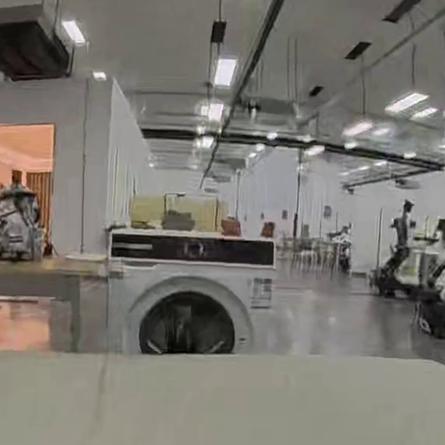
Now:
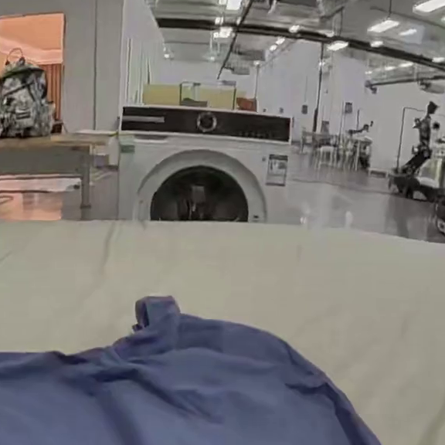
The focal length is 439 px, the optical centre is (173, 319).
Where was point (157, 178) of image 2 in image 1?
[145, 303]
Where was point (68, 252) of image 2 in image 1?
[63, 394]
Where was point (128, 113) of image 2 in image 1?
[117, 239]
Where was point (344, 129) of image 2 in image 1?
[324, 232]
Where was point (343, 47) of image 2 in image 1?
[320, 151]
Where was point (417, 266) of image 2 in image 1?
[402, 392]
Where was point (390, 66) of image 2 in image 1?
[365, 166]
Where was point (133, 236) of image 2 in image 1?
[125, 375]
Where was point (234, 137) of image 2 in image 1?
[220, 262]
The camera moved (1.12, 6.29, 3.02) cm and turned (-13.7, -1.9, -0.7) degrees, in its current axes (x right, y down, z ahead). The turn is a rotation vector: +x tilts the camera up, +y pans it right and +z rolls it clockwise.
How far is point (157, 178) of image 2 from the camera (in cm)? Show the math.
Match in image 1: (145, 303)
Lens distortion: too large to triangulate
Depth by eye ≈ 145.7 cm
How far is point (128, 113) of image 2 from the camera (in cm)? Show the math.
Match in image 1: (117, 239)
Lens distortion: too large to triangulate
Depth by eye ≈ 136.7 cm
